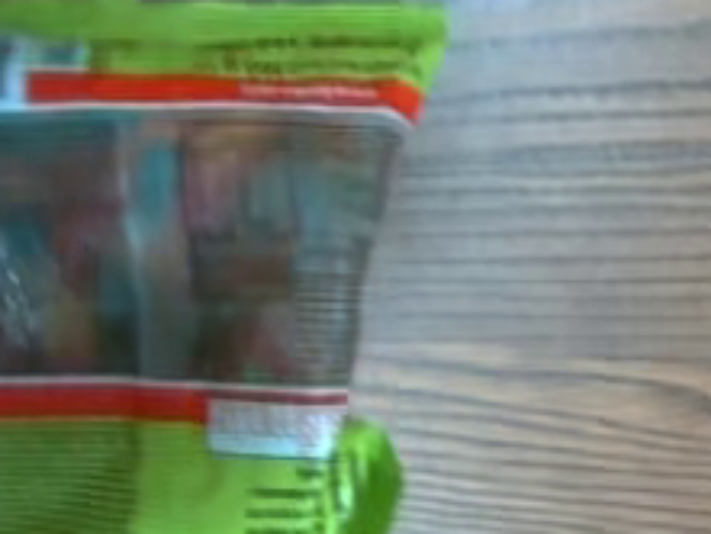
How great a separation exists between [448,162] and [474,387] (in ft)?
0.225

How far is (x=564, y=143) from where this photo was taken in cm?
29.8

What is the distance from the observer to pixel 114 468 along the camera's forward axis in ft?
0.868

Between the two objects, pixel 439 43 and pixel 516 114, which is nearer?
pixel 439 43

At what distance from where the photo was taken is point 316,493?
0.244m

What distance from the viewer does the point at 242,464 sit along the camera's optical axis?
0.809 feet

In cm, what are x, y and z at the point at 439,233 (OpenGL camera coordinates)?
(2.5, 1.0, -30.1)

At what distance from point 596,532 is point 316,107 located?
6.66 inches

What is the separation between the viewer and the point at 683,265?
1.017 ft

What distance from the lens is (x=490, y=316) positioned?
12.13 inches

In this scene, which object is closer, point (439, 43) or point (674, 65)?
point (439, 43)

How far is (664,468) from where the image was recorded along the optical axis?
32.6 cm

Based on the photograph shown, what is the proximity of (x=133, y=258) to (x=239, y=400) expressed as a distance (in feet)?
0.139

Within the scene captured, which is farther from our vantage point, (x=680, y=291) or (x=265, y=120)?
(x=680, y=291)

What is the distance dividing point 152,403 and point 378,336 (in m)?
0.073

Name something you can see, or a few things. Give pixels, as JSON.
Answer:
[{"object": "crinkly green-and-clear plastic snack packet", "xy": [133, 339]}]

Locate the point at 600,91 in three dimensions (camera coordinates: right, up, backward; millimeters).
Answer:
(71, 51, -295)

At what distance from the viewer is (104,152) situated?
253 mm
